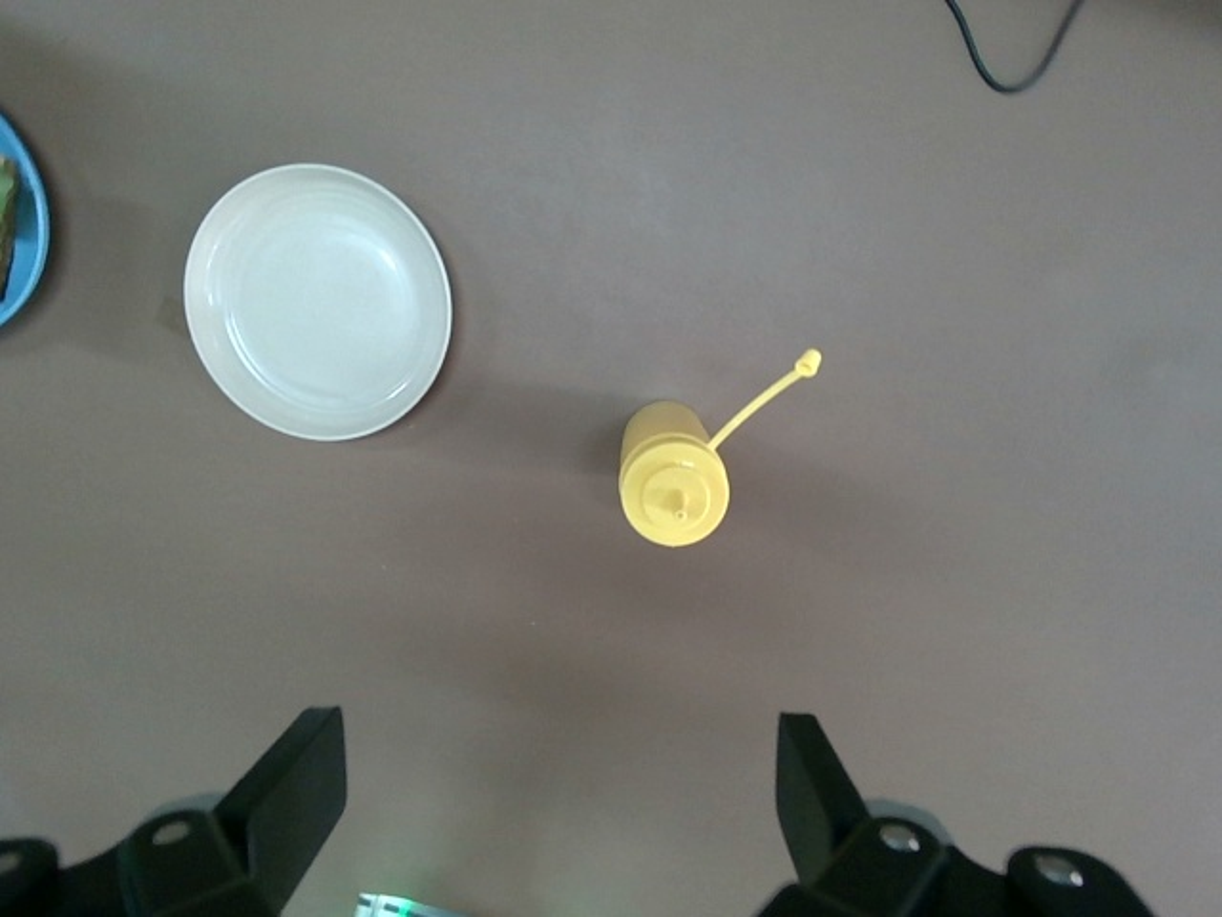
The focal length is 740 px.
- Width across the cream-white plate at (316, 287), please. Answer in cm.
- Around 19.8 cm
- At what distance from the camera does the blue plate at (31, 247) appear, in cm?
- Around 54.9 cm
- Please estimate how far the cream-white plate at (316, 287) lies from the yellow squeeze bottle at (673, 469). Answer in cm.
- Around 32.6 cm
